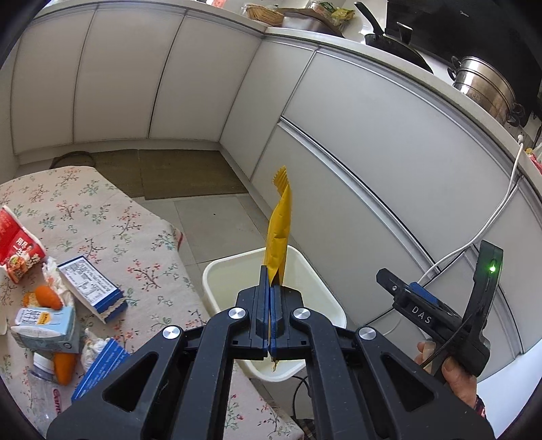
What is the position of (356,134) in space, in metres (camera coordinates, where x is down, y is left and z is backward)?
(-0.242, -0.238, -0.512)

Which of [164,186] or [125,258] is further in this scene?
[164,186]

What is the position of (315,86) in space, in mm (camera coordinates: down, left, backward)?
(-451, -147, -581)

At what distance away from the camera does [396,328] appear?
46.1 centimetres

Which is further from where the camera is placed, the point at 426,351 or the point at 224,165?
the point at 224,165

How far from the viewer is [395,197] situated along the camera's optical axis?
18.04 inches

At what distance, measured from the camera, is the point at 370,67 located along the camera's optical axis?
1.396 feet

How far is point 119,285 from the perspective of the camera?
0.757 feet

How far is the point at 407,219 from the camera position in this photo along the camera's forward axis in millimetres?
439

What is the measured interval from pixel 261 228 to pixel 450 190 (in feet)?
2.291

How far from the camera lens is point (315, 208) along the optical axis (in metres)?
0.658

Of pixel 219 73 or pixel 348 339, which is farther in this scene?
pixel 219 73

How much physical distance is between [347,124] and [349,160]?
110 millimetres

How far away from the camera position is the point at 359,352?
0.060 meters

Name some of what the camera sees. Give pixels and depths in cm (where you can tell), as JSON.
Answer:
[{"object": "red packet", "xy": [17, 246]}, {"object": "floral cloth", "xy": [101, 216], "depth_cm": 28.8}, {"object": "plastic bottle", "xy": [44, 395]}, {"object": "yellow snack wrapper", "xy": [278, 230], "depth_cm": 11.6}, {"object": "white bin", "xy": [216, 270], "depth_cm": 34.3}, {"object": "milk carton", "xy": [47, 327]}]

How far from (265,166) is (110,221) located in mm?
634

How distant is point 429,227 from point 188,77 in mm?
1052

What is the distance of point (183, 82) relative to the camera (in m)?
0.721
